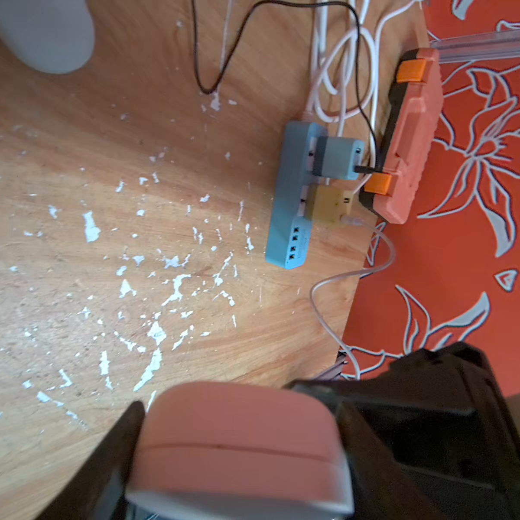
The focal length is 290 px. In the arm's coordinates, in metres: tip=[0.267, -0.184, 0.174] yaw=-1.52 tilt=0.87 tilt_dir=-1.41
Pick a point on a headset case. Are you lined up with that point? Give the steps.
Headset case: at (238, 446)
Going straight down, the gripper lands at: (57, 272)
Gap right in the image ≈ -0.018 m (measured in the arm's xy plane; from this camera angle, the point appears right of the landing spot)
Gap up in the image ≈ 0.020 m (measured in the arm's xy plane; from this camera angle, the point appears below the landing spot)
Image right, in the arm's axes = (cos(yaw), sin(yaw)) = (cos(-1.52), sin(-1.52)) = (0.051, -0.999)
Image up, in the arm's axes = (-sin(yaw), cos(yaw)) = (0.999, 0.051)
Move = gap right * image right + gap up * image up = -0.018 * (0.051, -0.999) + 0.020 * (0.999, 0.051) = (0.019, 0.019) m
New position = tip + move = (0.267, -0.184) + (0.019, 0.019) = (0.286, -0.165) m
Length of the move = sqrt(0.019^2 + 0.019^2) = 0.027 m
Lined up (within 0.02 m)? 0.027 >= 0.02, so no
